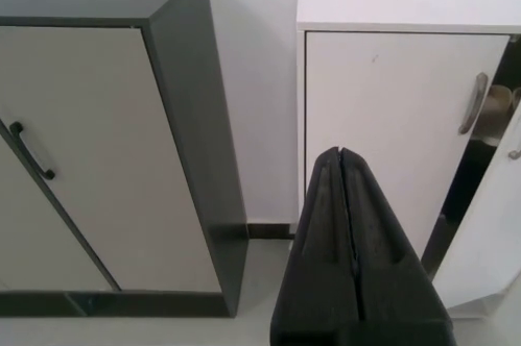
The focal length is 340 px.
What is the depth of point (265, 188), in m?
0.834
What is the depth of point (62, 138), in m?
0.441
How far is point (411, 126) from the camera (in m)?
0.436
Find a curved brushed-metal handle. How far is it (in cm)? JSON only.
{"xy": [481, 79], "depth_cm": 39.1}
